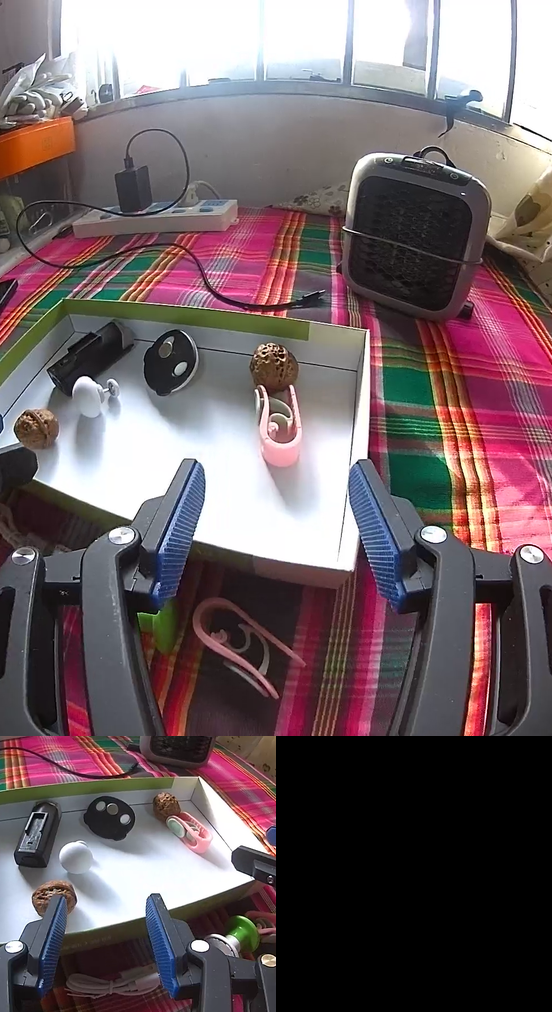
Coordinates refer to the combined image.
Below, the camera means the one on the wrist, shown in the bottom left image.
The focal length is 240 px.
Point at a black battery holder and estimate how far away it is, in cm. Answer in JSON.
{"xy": [38, 834], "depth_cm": 18.8}
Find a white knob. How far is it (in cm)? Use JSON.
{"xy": [75, 857], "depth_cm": 18.0}
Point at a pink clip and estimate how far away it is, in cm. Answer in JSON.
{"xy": [189, 832], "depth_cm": 22.0}
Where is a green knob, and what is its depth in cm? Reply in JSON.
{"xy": [242, 931], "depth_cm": 13.9}
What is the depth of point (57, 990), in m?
0.126
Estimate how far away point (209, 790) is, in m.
0.251
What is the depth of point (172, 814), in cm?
23.5
